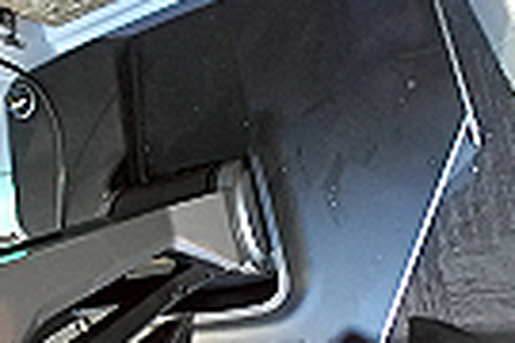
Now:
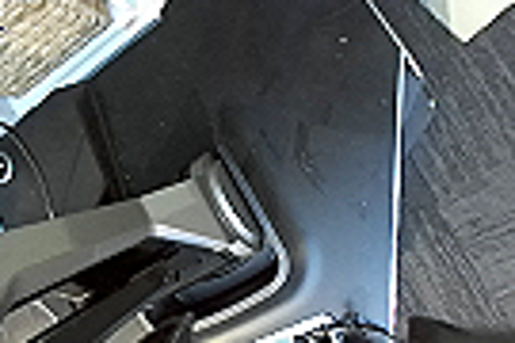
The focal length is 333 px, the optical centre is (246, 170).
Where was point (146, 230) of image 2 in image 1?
[168, 241]
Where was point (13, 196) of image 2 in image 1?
[29, 135]
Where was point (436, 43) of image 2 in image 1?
[493, 96]
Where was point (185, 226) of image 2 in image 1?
[203, 242]
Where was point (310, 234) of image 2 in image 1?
[317, 266]
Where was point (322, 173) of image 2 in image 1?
[346, 212]
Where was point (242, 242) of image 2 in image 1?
[250, 262]
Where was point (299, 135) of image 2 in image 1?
[335, 167]
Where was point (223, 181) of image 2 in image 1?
[248, 195]
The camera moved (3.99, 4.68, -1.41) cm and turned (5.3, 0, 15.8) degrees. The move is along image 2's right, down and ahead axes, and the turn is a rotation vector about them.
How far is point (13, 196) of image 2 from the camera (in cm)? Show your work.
In image 1: (29, 135)
Lens distortion: small
With the camera's turn undone = (29, 135) rotated by (-5.3, 0, -15.8) degrees = (31, 226)
Disparity in y = 226 - 196 = 30 px
Pixels from centre = 226 - 170 = 56 px
Depth = (focal length * move down - pixels from centre * move ahead) / disparity = (333 * 4.68 - 56 * (-1.41)) / 30 = (1558.44 - (-78.96)) / 30 = 1637.4 / 30 = 54.6 cm
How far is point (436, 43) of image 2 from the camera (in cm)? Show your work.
In image 1: (493, 96)
Lens distortion: small
With the camera's turn undone = (493, 96) rotated by (-5.3, 0, -15.8) degrees = (462, 65)
Disparity in x = 462 - 436 = 26 px
Pixels from centre = 462 - 246 = 216 px
Depth = (focal length * move right - pixels from centre * move ahead) / disparity = (333 * 3.99 - 216 * (-1.41)) / 26 = (1328.67 - (-304.56)) / 26 = 1633.23 / 26 = 62.8 cm
